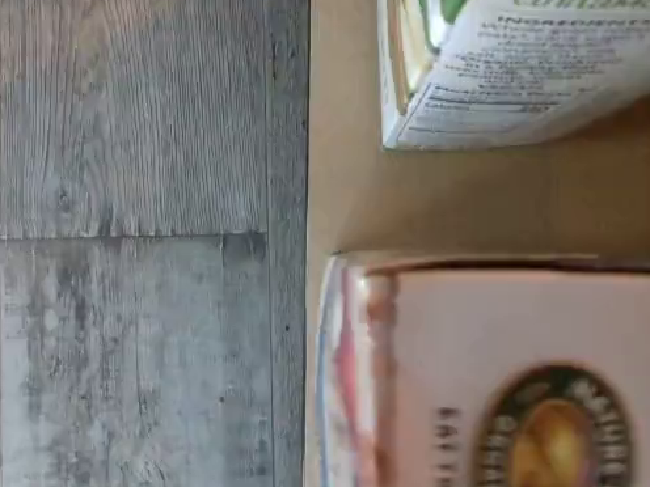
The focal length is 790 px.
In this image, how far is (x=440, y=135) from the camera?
0.259m

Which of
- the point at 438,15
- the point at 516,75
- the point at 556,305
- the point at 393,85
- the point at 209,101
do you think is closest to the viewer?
the point at 556,305

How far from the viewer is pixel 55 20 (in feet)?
1.292

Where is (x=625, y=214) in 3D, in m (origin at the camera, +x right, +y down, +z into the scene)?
(0.114, -0.011, 0.299)

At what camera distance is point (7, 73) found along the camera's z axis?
0.394m

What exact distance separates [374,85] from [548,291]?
21.0 cm

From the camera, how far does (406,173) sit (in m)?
0.302

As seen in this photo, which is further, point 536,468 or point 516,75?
point 516,75

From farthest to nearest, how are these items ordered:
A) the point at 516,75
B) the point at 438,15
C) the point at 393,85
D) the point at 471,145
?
1. the point at 471,145
2. the point at 393,85
3. the point at 516,75
4. the point at 438,15

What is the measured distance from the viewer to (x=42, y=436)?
0.389 m

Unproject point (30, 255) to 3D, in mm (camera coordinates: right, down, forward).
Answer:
(-144, 6, 391)

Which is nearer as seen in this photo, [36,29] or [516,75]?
[516,75]

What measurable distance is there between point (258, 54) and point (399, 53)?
0.194m

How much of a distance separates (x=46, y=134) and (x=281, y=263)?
132 mm

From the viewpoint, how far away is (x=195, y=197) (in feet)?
1.272

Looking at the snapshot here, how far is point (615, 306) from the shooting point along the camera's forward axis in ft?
0.342

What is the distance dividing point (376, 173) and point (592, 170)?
82mm

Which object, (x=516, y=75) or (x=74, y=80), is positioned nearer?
(x=516, y=75)

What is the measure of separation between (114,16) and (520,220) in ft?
0.741

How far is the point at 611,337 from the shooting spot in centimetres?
10.4

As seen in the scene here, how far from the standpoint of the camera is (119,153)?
15.37 inches

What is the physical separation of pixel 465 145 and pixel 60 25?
22.2cm

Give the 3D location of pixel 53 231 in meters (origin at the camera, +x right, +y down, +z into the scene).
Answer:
(-0.133, -0.006, 0.390)
